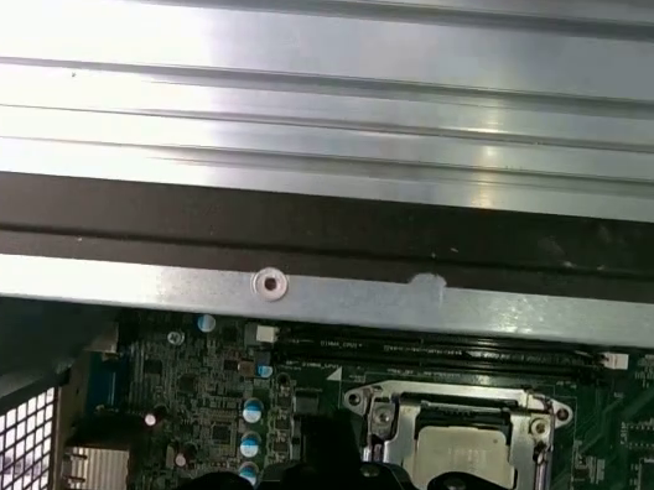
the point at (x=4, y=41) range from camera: 23.3 centimetres.
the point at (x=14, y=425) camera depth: 15.1 centimetres.
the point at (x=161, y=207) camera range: 7.0 centimetres.
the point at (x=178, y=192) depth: 7.0 centimetres.
